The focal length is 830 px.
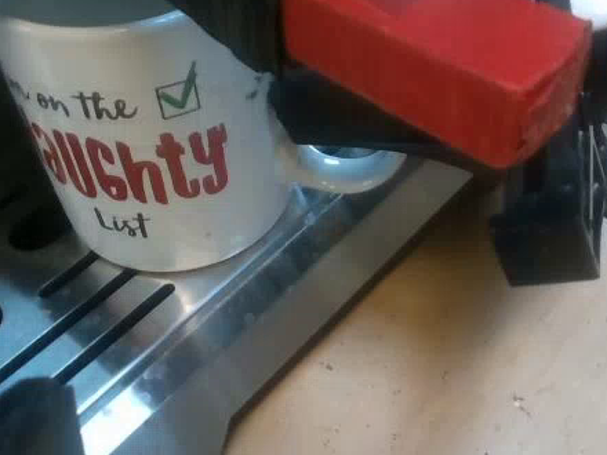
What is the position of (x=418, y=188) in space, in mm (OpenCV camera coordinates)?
(43, -15, 313)

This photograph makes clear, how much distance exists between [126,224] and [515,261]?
0.421 ft

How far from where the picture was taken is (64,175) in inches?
9.93

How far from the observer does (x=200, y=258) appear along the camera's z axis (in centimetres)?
27.3

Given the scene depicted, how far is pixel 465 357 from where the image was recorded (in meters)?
0.309

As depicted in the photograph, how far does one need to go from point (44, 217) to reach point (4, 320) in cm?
4.4

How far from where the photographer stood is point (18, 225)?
11.69 inches

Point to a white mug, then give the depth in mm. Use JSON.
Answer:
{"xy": [140, 145], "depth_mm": 234}

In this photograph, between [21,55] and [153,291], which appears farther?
[153,291]

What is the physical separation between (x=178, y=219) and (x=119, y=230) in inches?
0.79

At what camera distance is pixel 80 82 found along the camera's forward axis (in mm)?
217

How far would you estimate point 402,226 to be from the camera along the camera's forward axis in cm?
31.4

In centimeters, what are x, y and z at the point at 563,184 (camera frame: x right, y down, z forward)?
(5.4, -0.9, 17.3)

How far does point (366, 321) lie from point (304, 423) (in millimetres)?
49

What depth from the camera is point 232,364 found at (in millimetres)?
267

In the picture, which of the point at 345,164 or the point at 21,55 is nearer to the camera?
the point at 21,55

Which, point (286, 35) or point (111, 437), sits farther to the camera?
point (111, 437)

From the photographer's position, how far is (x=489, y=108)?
0.388ft
